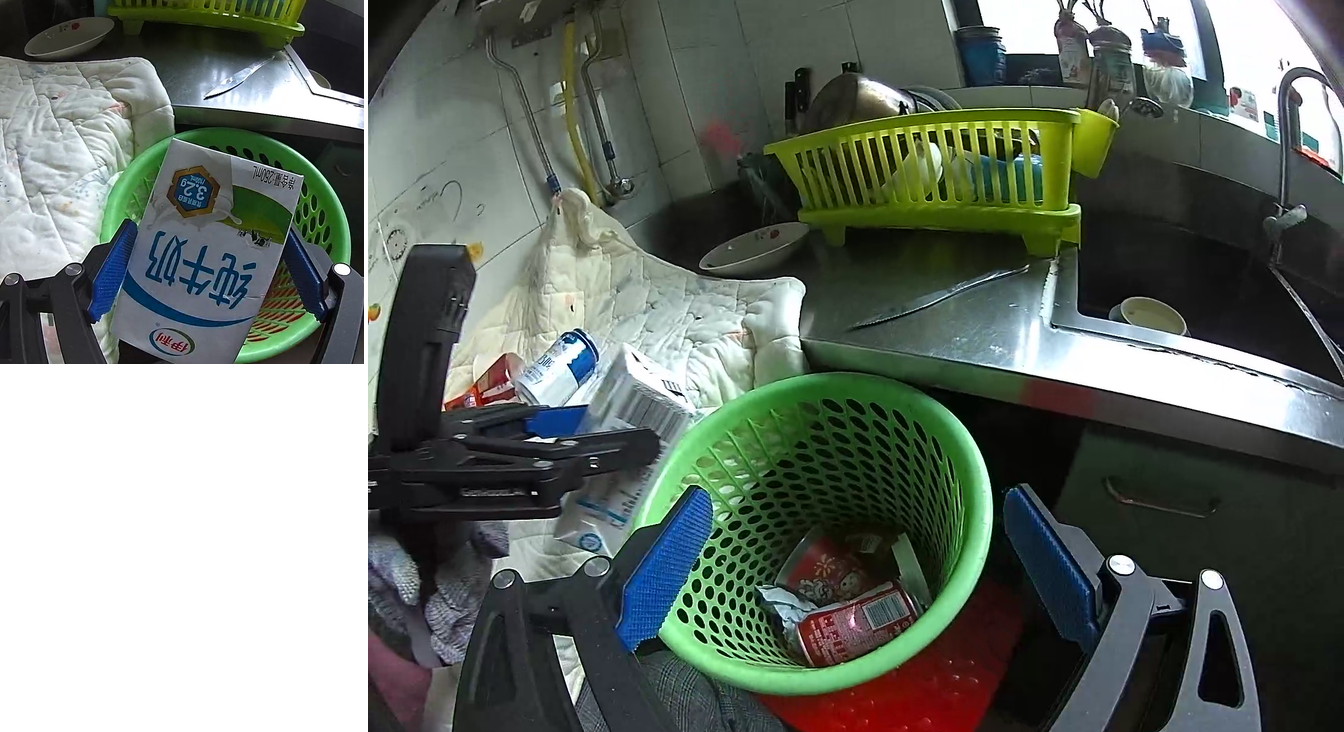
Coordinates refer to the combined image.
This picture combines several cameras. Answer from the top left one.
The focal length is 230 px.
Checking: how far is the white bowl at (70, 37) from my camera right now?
38.2cm
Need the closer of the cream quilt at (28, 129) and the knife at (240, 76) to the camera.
The cream quilt
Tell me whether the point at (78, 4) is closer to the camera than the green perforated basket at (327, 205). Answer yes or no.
No
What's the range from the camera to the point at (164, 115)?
26.2cm
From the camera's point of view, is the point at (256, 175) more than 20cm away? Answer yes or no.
No
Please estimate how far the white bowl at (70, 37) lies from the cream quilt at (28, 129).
29.5cm
